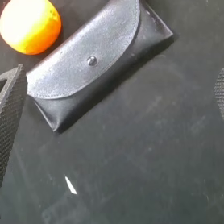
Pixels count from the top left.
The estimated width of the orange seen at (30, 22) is 2.9in.
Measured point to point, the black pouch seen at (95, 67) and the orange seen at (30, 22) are 4.1in apart.
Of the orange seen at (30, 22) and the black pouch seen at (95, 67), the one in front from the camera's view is the black pouch.
